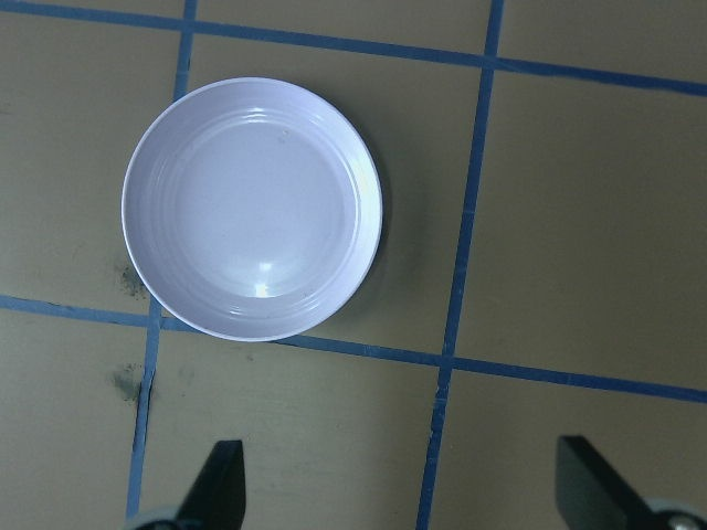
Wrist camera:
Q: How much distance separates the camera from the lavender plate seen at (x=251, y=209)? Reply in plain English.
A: The depth of the lavender plate seen at (x=251, y=209) is 41.3cm.
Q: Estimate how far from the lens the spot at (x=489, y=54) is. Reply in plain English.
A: Measured from the camera, the spot at (x=489, y=54) is 40.5cm away.
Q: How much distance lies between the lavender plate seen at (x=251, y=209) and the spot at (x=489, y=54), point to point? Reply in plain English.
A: A straight line from the lavender plate seen at (x=251, y=209) to the spot at (x=489, y=54) would be 22.7cm long.
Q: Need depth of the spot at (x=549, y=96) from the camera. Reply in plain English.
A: The spot at (x=549, y=96) is at a depth of 40.4cm.
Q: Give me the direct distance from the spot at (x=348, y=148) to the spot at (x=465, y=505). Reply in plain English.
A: The distance separating the spot at (x=348, y=148) and the spot at (x=465, y=505) is roughly 30.4cm.
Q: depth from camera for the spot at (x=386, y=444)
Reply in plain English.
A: The depth at the spot at (x=386, y=444) is 41.9cm.
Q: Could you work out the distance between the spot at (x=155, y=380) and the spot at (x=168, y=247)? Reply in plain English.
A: Measured in 3D, the distance from the spot at (x=155, y=380) to the spot at (x=168, y=247) is 11.2cm.
